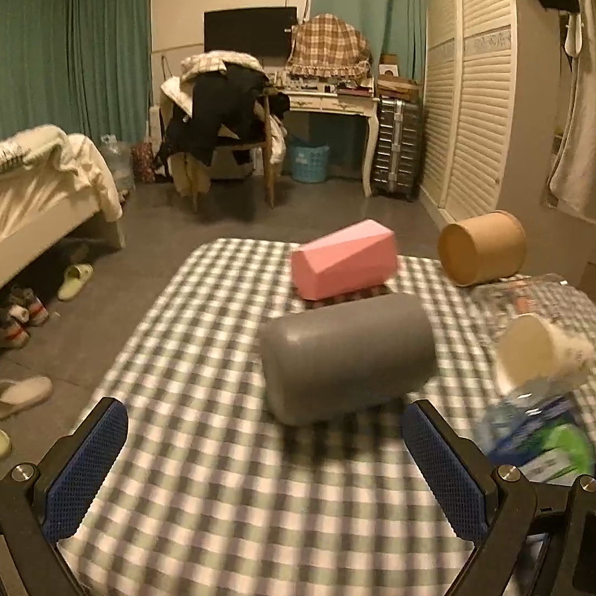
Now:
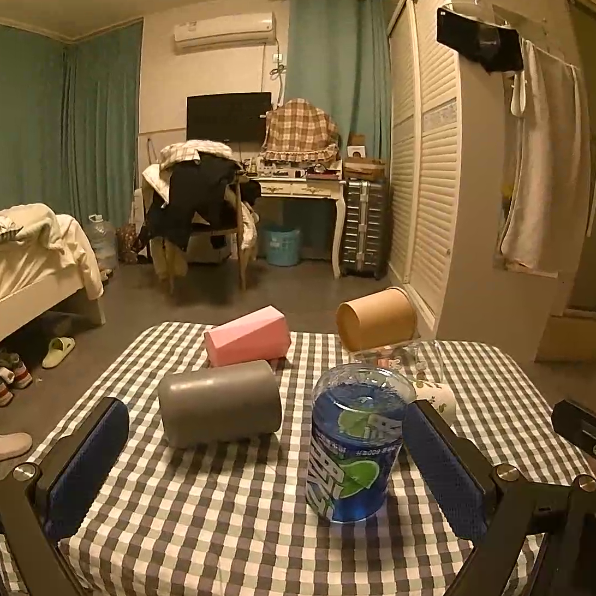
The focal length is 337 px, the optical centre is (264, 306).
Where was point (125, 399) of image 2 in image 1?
[191, 352]
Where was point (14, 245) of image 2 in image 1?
[21, 172]
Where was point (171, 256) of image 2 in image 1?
[194, 172]
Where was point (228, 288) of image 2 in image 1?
[252, 205]
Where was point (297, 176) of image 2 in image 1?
[327, 91]
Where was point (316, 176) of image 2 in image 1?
[347, 91]
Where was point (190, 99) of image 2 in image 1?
[207, 14]
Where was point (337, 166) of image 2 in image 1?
[369, 83]
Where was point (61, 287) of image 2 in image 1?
[76, 211]
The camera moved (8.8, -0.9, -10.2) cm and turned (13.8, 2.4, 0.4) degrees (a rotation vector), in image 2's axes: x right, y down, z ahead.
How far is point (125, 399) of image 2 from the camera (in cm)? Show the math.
Same point in image 1: (191, 352)
Lens distortion: too large to triangulate
Depth by eye ≈ 34.4 cm
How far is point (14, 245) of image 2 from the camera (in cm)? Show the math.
Same point in image 1: (21, 172)
Lens distortion: too large to triangulate
Depth by eye ≈ 100.4 cm
